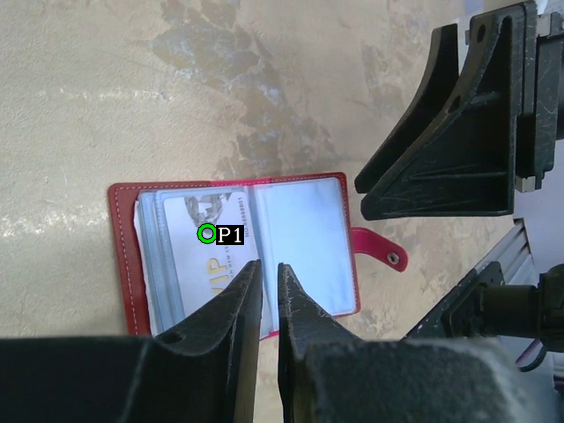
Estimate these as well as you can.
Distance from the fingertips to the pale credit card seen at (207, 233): 5.8 cm.
